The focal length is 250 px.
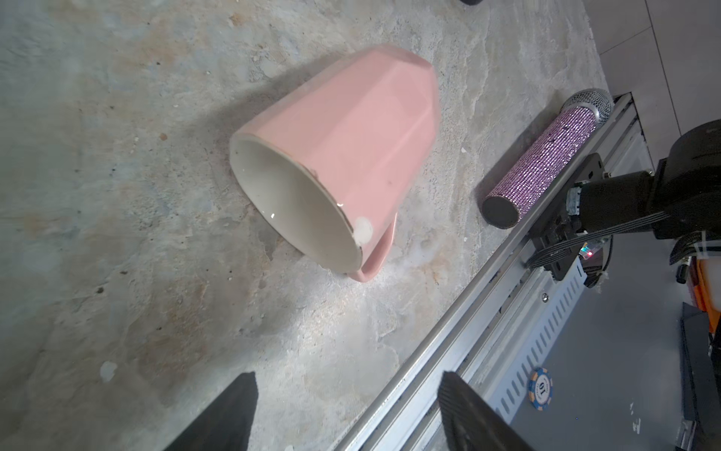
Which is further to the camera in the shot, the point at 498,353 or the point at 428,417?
the point at 498,353

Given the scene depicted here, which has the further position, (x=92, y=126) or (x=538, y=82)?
(x=538, y=82)

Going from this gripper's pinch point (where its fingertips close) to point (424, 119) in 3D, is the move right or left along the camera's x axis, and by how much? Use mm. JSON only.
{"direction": "right", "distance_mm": 40}

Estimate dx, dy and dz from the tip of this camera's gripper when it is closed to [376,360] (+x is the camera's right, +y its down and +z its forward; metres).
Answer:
(0.020, 0.037, 0.095)

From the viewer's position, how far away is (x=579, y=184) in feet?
1.027

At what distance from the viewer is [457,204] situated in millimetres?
240

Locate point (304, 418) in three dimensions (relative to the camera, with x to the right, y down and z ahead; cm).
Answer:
(-2.9, 11.0, 16.3)

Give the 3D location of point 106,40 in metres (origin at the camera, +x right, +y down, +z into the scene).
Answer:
(-0.125, -0.095, 0.129)

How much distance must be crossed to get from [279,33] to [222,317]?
6.94 inches

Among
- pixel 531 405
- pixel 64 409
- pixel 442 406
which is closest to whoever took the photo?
pixel 442 406

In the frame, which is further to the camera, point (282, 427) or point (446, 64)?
point (446, 64)

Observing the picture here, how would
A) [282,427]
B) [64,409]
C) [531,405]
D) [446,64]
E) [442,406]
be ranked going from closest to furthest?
[442,406], [64,409], [282,427], [446,64], [531,405]

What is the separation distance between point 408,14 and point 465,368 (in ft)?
0.994

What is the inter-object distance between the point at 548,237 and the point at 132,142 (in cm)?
37.9

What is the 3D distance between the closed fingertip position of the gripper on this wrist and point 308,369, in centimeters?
8.3

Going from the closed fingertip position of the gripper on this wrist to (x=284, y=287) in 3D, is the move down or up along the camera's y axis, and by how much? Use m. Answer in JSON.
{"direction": "up", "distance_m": 0.020}

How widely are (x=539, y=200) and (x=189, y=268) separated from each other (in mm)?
359

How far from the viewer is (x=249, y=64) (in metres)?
0.160

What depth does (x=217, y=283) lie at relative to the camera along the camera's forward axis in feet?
0.478

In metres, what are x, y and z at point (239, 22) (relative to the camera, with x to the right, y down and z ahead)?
(-0.070, -0.127, 0.159)

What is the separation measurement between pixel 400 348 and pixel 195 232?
16.4 centimetres

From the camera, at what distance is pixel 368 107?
117mm

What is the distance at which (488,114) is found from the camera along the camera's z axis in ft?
0.881

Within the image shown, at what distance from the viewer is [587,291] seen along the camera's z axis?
33.3 cm

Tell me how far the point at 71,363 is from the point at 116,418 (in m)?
0.033

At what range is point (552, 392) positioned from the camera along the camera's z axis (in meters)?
0.282

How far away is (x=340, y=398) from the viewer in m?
0.175
